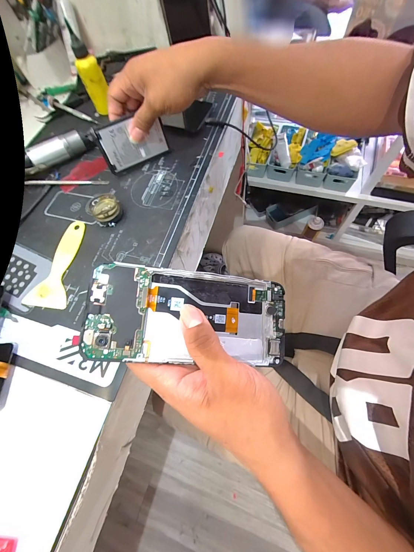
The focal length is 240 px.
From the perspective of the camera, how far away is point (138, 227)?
32.4 centimetres

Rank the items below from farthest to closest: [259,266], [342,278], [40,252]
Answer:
[259,266] > [342,278] > [40,252]

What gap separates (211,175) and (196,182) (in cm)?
4.3

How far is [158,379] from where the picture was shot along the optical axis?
175mm

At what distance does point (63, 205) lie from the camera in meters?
0.352

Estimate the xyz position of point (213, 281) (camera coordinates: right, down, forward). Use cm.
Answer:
(0.5, 0.5, 20.4)

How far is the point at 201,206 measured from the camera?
1.213 ft

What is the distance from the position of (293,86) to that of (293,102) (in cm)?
1.8

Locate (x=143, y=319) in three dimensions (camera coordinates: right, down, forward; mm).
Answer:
(-48, 33, 181)

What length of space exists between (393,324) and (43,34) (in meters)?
0.709

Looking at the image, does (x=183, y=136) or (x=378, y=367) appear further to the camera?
(x=183, y=136)

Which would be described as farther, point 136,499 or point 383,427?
point 136,499

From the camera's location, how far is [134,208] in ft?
1.110

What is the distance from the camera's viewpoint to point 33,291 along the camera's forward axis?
0.969 feet

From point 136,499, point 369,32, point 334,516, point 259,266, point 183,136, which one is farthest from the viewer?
point 136,499

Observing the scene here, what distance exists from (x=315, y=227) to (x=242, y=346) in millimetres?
916

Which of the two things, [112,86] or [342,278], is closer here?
[112,86]

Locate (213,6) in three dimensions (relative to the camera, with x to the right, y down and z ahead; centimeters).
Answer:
(1.0, -37.6, 33.1)

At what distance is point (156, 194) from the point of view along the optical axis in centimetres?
34.5

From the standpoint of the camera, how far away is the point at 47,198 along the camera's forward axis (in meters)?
0.359

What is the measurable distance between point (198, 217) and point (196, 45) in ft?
0.643

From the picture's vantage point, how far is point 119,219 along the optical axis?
1.084 feet

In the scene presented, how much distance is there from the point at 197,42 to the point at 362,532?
18.73 inches
